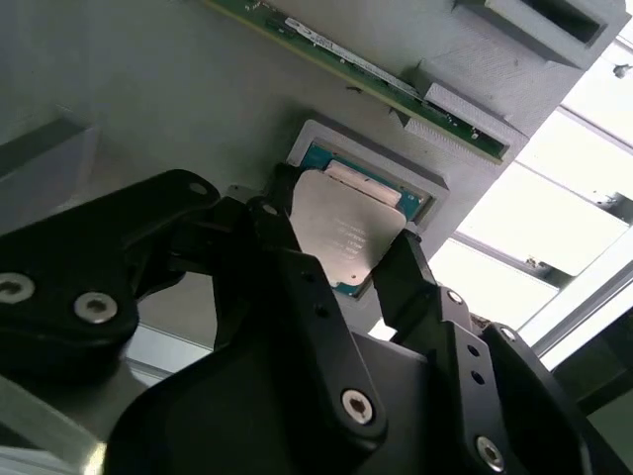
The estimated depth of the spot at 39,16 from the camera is 126 mm.
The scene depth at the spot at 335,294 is 168 mm.
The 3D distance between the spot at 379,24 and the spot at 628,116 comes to 99 mm.
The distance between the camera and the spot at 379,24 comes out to 122 mm.
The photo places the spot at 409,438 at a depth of 71 mm.
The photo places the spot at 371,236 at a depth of 151 mm.
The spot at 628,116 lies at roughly 141 mm from the camera.
